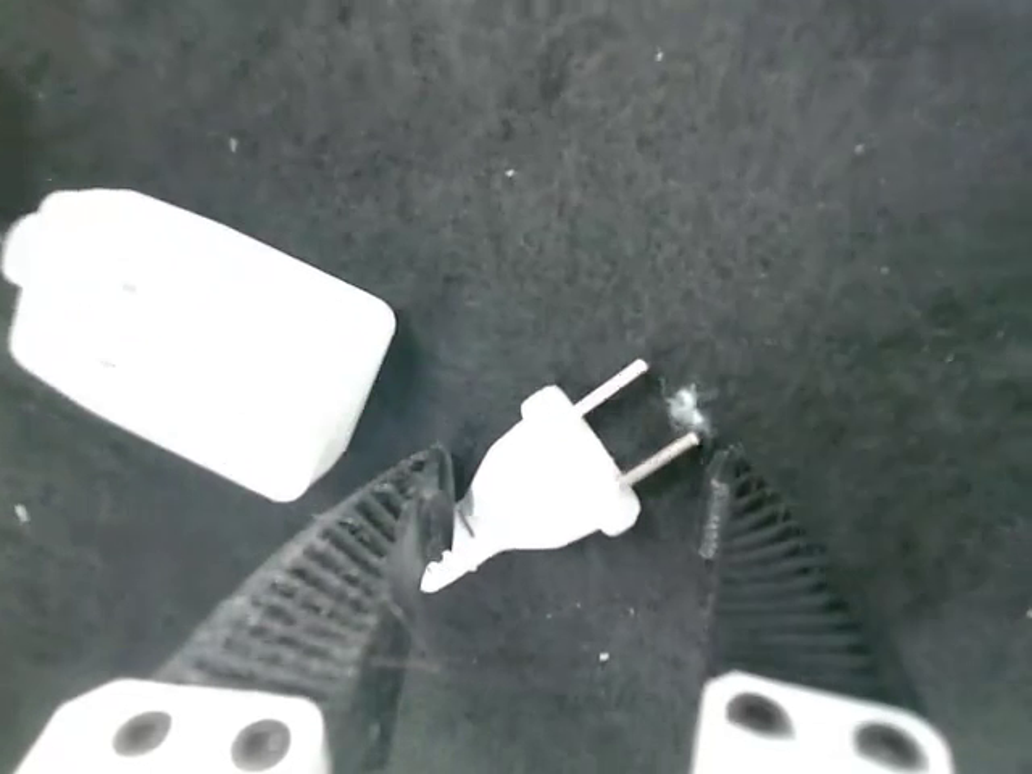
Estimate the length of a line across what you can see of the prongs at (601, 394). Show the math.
Actual size ~ 1.3 cm
Endpoints: (577, 412), (645, 363)
Size in pixels = sqrt((645 - 577)**2 + (412 - 363)**2) = 84 px
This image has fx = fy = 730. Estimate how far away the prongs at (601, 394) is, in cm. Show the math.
Distance from the camera = focal length * actual size / size in pixels = 730 * 1.3 / 84 = 11.3 cm
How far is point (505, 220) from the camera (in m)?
0.11
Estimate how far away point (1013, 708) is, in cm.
12.3
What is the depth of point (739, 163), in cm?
10.6
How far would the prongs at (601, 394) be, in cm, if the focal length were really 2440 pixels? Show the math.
Distance from the camera = focal length * actual size / size in pixels = 2440 * 1.3 / 84 = 37.8 cm
